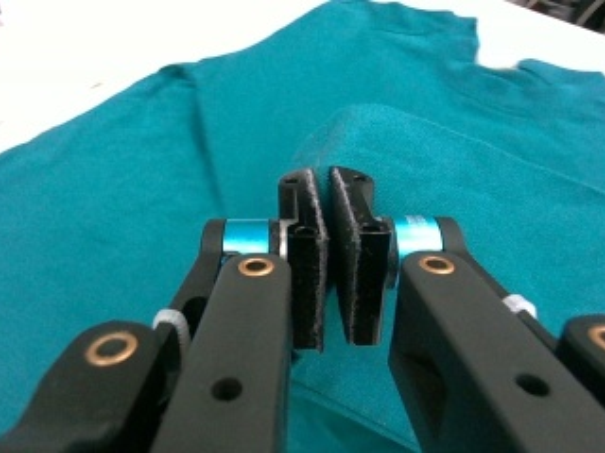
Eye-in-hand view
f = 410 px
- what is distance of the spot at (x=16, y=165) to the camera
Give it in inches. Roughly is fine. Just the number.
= 11
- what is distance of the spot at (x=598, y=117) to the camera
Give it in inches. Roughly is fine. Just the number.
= 11
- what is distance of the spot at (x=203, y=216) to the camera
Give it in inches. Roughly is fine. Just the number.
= 10
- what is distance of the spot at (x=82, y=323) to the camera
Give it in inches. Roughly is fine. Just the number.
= 8
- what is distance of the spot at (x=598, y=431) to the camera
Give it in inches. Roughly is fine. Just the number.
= 2
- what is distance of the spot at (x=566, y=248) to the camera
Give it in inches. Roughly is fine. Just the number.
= 9
